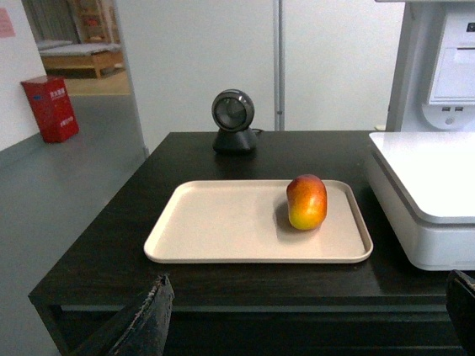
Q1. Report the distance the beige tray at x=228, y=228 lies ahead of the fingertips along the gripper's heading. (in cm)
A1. About 34.3 centimeters.

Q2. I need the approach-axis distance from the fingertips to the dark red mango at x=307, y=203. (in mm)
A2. That'd be 335 millimeters.

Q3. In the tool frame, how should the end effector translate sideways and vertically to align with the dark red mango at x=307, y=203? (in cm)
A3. Shift 3.4 centimeters right and 16.3 centimeters down.

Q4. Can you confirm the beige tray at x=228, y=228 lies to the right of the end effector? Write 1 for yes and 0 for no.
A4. 0

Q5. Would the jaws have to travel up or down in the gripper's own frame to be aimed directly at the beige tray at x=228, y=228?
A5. Move the gripper down.

